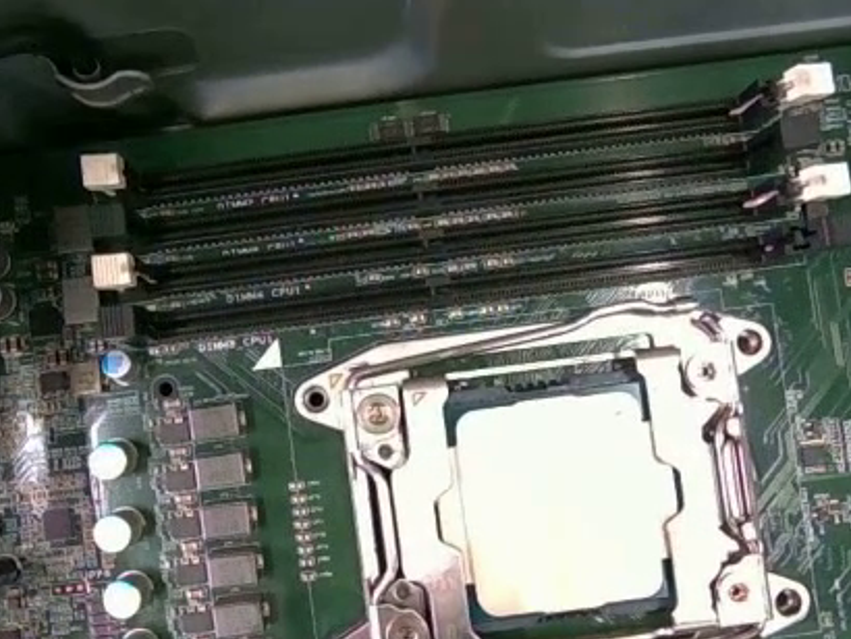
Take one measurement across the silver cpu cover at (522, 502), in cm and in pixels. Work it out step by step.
Physical size ≈ 8.3 cm
Edge pixels: (356, 528), (750, 468)
Size in pixels = sqrt((750 - 356)^2 + (528 - 468)^2) = 399 px
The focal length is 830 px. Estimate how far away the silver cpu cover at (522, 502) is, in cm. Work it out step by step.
Distance = focal length * physical size / size in pixels = 830 * 8.3 / 399 = 17.3 cm
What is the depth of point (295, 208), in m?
0.18
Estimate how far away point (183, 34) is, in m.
0.15
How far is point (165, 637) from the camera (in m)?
0.17
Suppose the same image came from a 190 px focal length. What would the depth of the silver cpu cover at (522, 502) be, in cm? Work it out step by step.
Distance = focal length * physical size / size in pixels = 190 * 8.3 / 399 = 4.0 cm
